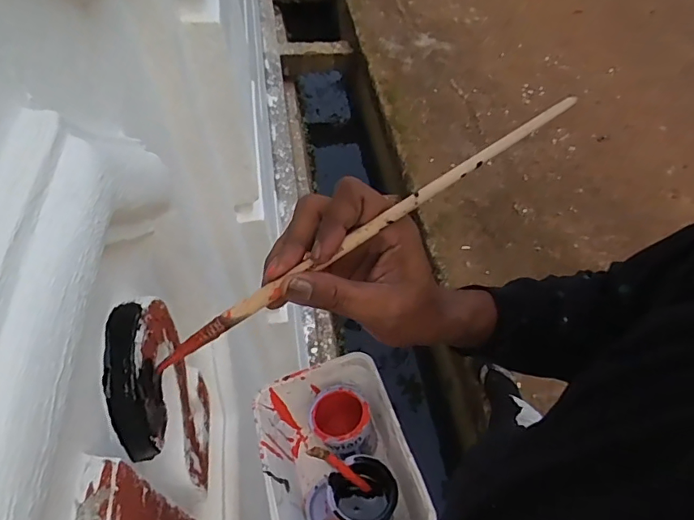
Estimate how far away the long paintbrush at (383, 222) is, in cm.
29.7
